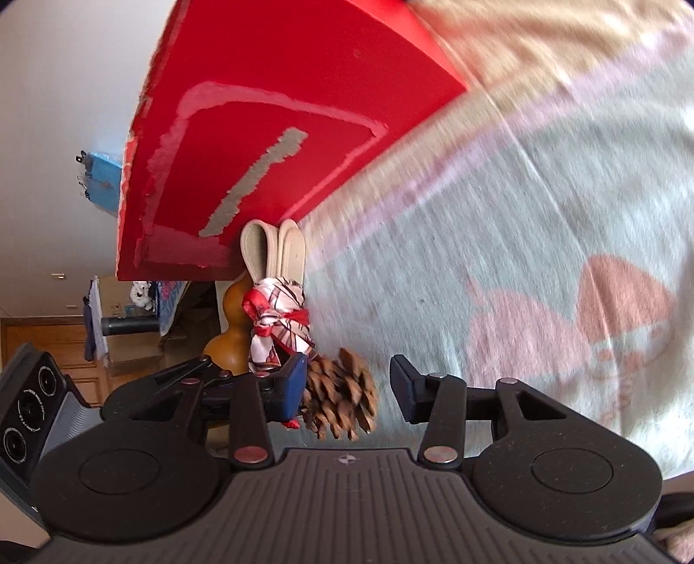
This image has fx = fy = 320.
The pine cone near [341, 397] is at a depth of 160 millimeters.
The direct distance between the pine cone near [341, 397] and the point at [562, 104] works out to 176 millimeters.
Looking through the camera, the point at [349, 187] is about 199 millimeters away.
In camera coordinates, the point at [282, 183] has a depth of 183 millimeters.
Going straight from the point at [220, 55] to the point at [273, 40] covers 20 millimeters.
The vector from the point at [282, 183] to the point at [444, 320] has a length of 120 millimeters.
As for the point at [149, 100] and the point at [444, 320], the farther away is the point at [444, 320].
